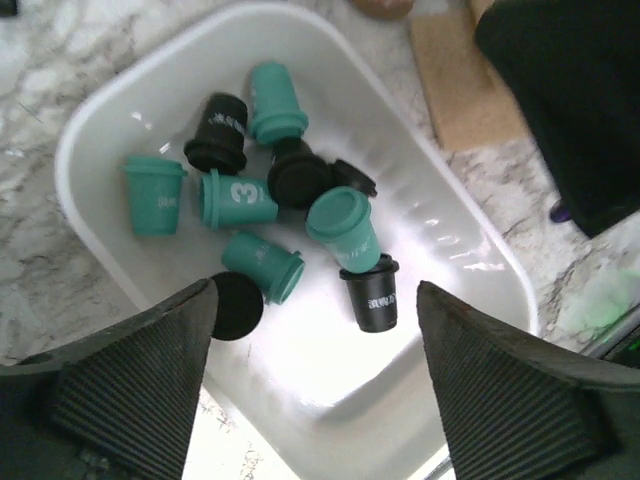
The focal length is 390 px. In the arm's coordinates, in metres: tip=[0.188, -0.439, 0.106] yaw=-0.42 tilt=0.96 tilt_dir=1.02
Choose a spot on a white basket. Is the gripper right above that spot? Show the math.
White basket: at (75, 140)
Where the gripper would land: (287, 283)
Offset right in the picture: about -0.100 m
Offset up in the picture: about 0.067 m
Picture right, in the arm's axes = (cos(yaw), sin(yaw)) = (cos(-0.42), sin(-0.42)) = (0.913, -0.408)
Picture up, in the arm's axes = (-sin(yaw), cos(yaw)) = (0.408, 0.913)
Move = offset right * picture right + offset up * picture up = -0.100 * (0.913, -0.408) + 0.067 * (0.408, 0.913) = (-0.064, 0.102) m
New position = tip + move = (0.188, -0.439) + (-0.064, 0.102) = (0.124, -0.337) m
Distance to move = sqrt((-0.064)^2 + 0.102^2) = 0.120 m
Lined up (within 0.02 m)? 0.120 >= 0.02, so no
